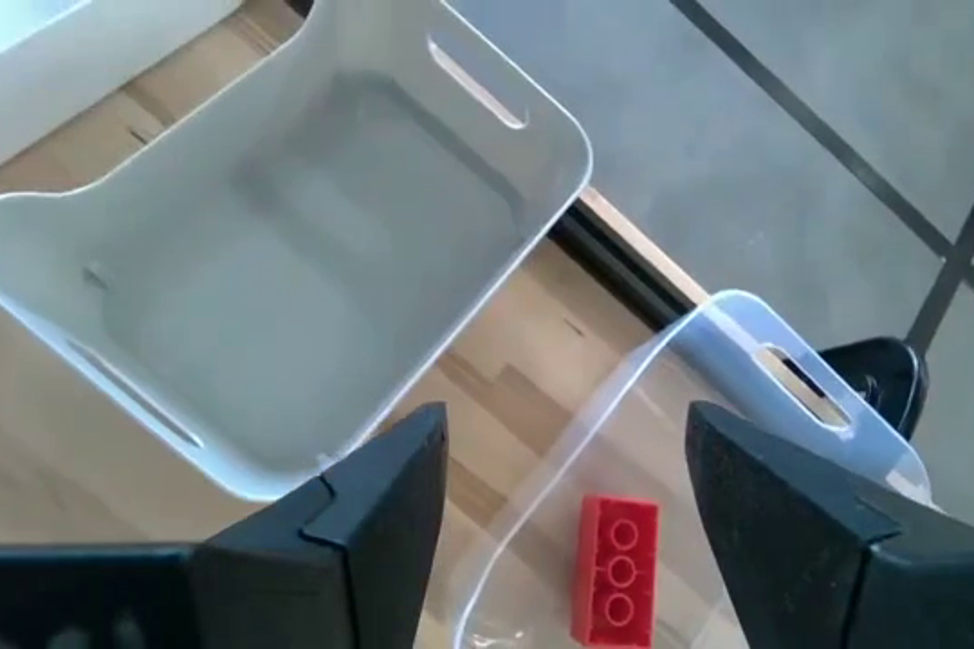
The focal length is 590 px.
Operator: how much further does the gripper need to advance to be level with the grey bin at pixel (273, 271)
(Unit: centimetres) Reply in plain English.
Robot: 17.1 cm forward.
Operator: how far left or right do the fingers have to go to be in line with the grey bin at pixel (273, 271)
(Unit: centimetres) Reply in plain English.
Robot: 12.6 cm left to line up with the grey bin at pixel (273, 271).
